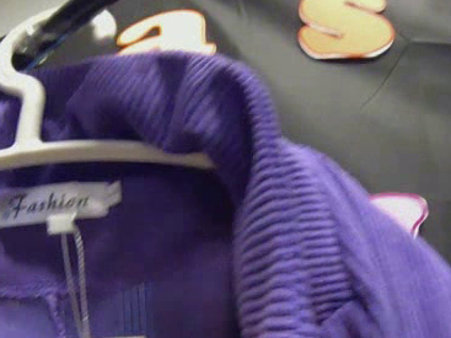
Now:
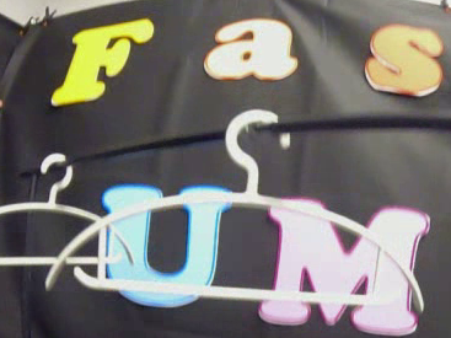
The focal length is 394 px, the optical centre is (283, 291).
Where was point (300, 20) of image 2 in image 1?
[212, 4]
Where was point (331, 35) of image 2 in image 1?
[251, 12]
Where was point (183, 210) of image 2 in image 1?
hidden
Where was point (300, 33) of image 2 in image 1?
[214, 17]
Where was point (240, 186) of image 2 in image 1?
hidden
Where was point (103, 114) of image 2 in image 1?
hidden
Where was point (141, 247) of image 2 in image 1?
hidden
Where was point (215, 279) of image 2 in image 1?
hidden
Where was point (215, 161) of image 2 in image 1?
hidden
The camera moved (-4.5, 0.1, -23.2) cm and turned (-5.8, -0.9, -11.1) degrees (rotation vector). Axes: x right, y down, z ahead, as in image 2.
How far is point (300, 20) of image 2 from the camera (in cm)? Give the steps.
In image 1: (212, 4)
Lens distortion: too large to triangulate
Depth by eye: about 79.7 cm
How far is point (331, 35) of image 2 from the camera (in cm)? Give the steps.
In image 1: (251, 12)
Lens distortion: too large to triangulate
Depth by eye: about 79.7 cm
